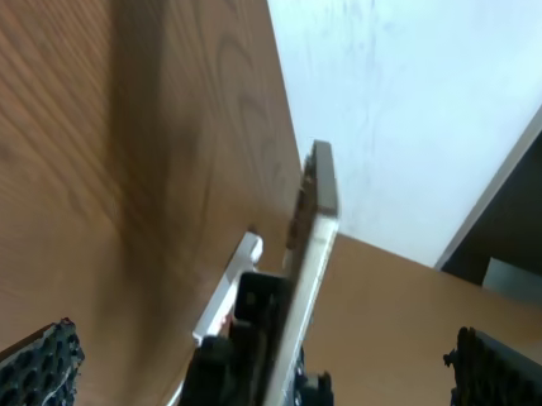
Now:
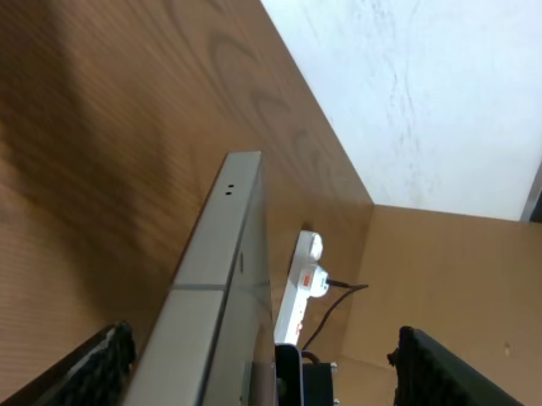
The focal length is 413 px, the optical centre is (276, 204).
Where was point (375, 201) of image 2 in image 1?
hidden
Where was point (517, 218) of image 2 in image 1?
[431, 265]
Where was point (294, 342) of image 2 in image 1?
[215, 333]
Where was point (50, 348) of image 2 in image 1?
[8, 289]
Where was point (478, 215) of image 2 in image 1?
[399, 254]
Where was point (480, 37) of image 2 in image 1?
[445, 107]
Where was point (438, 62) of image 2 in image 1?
[406, 116]
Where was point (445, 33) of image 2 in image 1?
[418, 95]
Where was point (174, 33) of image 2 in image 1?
[193, 26]
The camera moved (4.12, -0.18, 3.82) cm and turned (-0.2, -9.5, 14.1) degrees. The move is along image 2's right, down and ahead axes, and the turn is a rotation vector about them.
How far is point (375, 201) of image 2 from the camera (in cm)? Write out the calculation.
Same point in image 1: hidden, so can't triangulate
Estimated depth: about 112.9 cm
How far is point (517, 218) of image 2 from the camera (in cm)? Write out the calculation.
Same point in image 1: (431, 265)
Lens distortion: small
Without the rotation = (431, 265) rotated by (0.2, 9.5, -14.1) degrees = (526, 217)
Shift in x = 526 - 517 = 9 px, too small to triangulate
Estimated depth: about 97.5 cm
